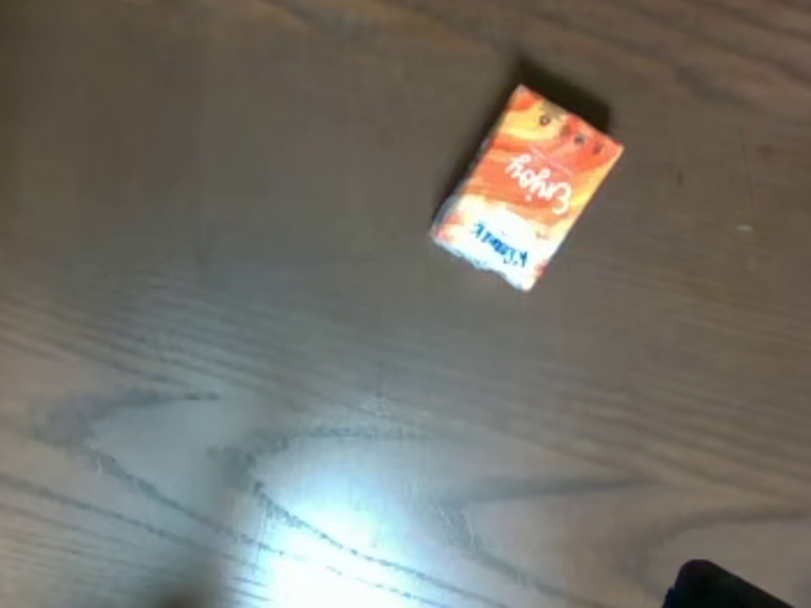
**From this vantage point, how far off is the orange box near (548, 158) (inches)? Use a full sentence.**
The depth at the orange box near (548, 158) is 12.4 in.

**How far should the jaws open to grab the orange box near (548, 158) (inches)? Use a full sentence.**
The real-world width of the orange box near (548, 158) is close to 1.9 in.

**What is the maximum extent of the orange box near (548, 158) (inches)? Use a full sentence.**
Measured end to end, the orange box near (548, 158) is approximately 2.9 in.

